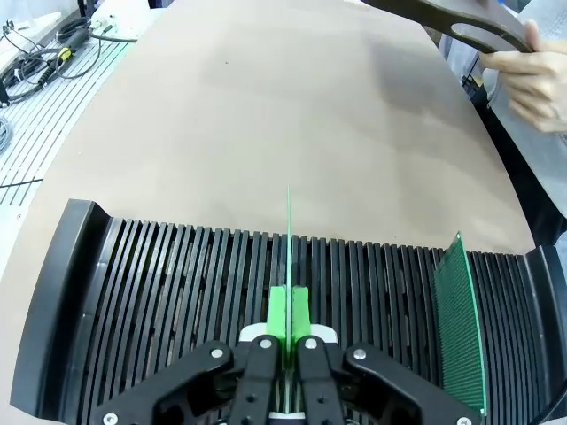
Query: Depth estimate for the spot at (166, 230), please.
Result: Around 10.1 in.
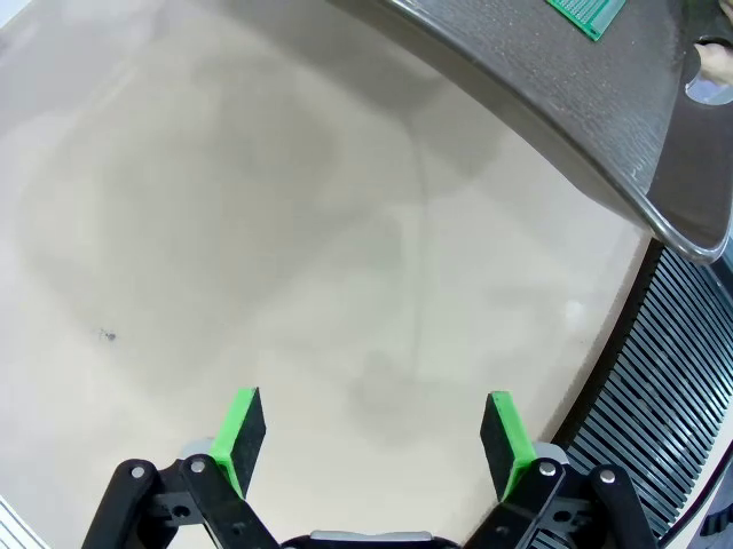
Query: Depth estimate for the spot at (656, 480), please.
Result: Around 10.3 in.
